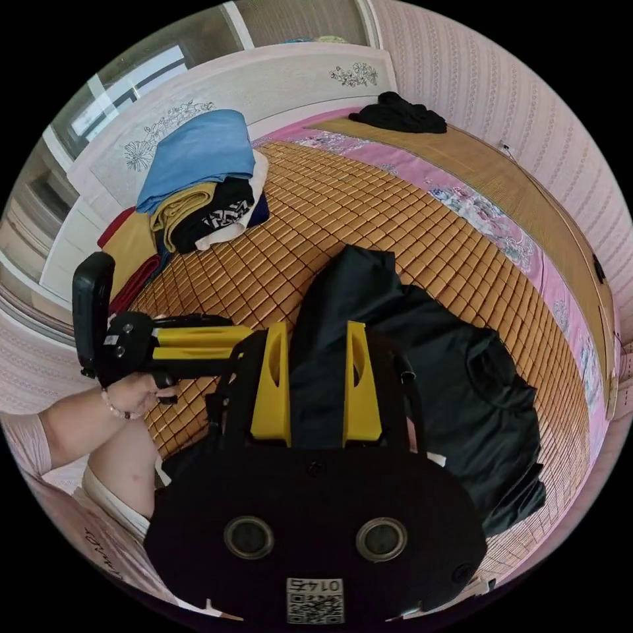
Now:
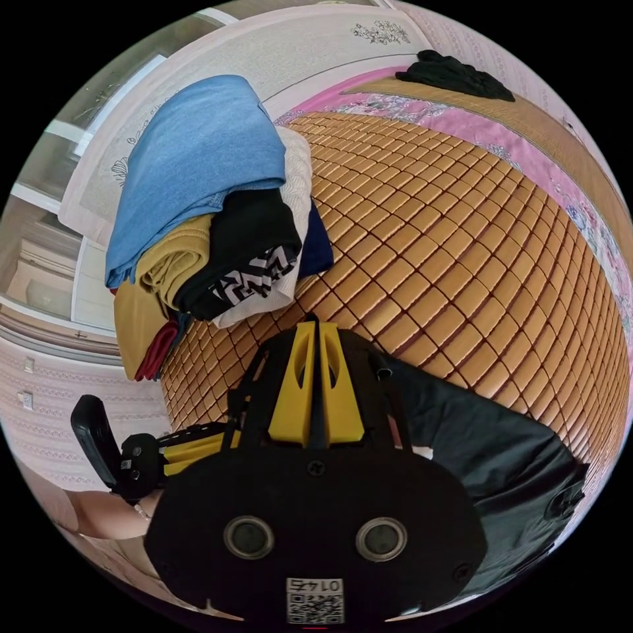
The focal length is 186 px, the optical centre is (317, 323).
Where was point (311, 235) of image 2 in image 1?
[258, 206]
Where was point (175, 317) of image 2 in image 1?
[160, 253]
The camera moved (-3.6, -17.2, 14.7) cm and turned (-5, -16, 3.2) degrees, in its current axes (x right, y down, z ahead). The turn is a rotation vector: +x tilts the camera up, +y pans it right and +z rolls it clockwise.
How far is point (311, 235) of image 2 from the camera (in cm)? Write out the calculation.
In image 1: (258, 206)
Lens distortion: too large to triangulate
Depth ≈ 18.7 cm
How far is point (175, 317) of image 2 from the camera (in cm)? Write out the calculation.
In image 1: (160, 253)
Lens distortion: too large to triangulate
Depth ≈ 27.4 cm
